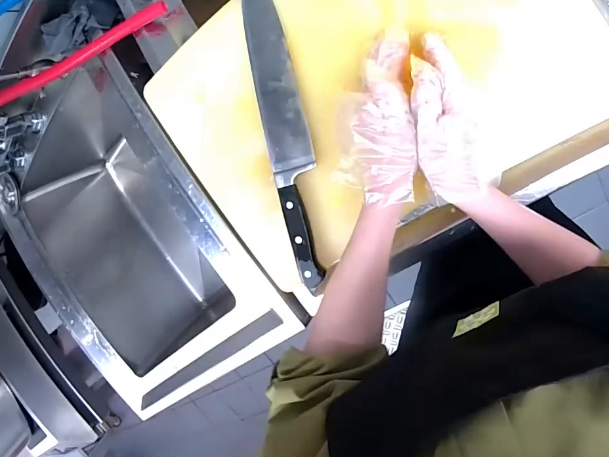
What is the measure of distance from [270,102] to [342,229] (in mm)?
159

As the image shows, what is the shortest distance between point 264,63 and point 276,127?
0.239 ft

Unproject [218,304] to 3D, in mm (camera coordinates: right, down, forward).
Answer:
(-212, 175, 955)

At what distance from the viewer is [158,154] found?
49.8 centimetres

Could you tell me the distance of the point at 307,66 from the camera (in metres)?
0.40

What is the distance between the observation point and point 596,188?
0.98 m

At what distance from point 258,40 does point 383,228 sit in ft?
0.80

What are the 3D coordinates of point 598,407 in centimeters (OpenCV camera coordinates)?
(13.7, 8.5, 14.1)

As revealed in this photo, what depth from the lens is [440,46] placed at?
314mm

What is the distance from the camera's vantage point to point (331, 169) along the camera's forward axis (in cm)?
42.6

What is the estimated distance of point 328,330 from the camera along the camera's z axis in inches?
13.09

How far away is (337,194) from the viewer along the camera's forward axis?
0.43m

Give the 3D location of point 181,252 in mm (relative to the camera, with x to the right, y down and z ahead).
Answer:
(-293, 48, 923)

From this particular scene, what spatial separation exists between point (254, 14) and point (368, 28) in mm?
127

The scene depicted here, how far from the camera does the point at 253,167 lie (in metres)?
0.44

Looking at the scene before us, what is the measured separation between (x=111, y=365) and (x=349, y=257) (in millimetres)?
605

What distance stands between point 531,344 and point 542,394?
33 mm

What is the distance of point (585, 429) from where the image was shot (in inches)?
5.48
